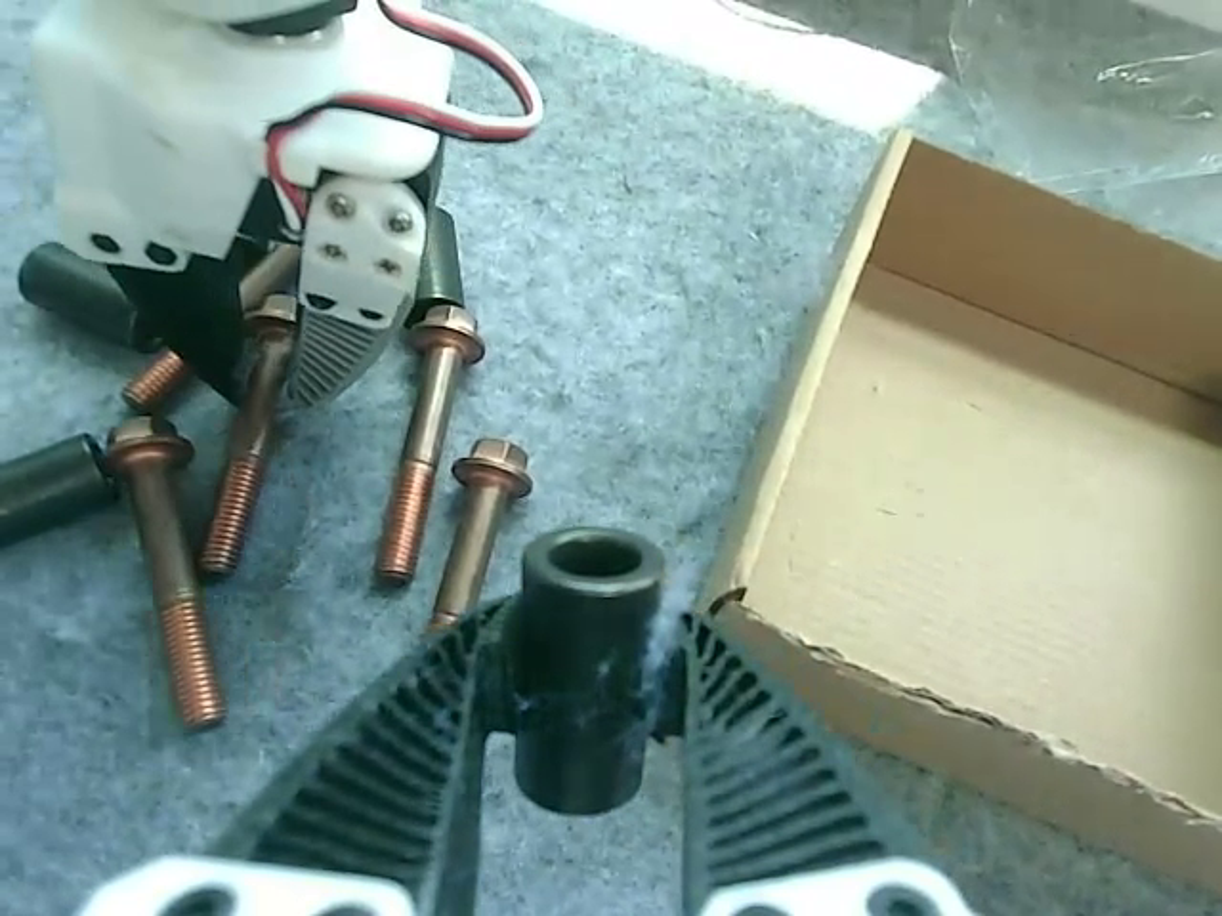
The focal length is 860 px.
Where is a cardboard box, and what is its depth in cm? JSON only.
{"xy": [969, 558], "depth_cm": 23.6}
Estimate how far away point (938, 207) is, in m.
0.255
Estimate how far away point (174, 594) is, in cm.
19.2
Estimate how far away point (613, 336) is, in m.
0.254
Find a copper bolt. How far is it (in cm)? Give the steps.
Position in the image: (146, 447)
Endpoints: (140, 418), (223, 718)
Size in pixels = √((223 − 140)² + (718 − 418)²) = 311 px
Real size ≈ 7.4 cm
Distance from the camera = focal length × real size ÷ size in pixels = 860 × 7.4 ÷ 311 = 20.5 cm
